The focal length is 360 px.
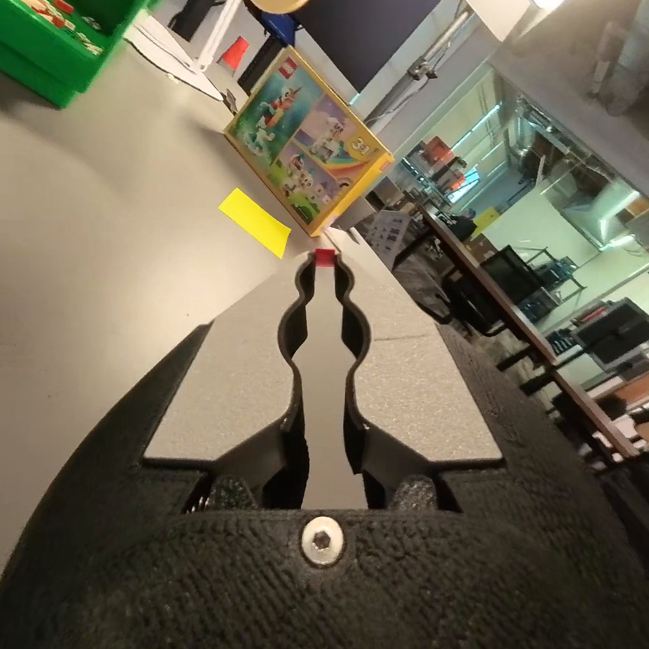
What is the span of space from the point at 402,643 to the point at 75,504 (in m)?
0.052

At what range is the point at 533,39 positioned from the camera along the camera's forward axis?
4010mm

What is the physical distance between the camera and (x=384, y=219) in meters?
2.533

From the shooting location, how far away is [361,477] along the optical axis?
0.246 meters

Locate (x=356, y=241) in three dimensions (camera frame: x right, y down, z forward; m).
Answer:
(0.056, -0.151, 0.631)

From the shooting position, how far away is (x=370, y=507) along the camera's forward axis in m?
0.234

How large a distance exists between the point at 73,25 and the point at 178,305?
13.91 inches

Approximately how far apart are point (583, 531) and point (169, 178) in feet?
1.119

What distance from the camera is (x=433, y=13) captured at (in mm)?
3879

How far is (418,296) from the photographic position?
3.863m

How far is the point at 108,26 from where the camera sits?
1.321ft

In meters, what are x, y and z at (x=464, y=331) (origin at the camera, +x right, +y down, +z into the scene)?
(1.315, 0.039, 3.418)

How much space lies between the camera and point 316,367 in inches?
11.43

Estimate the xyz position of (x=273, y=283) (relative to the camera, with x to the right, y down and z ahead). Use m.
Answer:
(-0.016, -0.014, 0.113)

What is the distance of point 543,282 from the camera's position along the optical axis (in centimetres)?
294.6

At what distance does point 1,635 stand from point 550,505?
0.077m

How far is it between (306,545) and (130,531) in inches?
1.06

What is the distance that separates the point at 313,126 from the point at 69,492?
46.2 centimetres
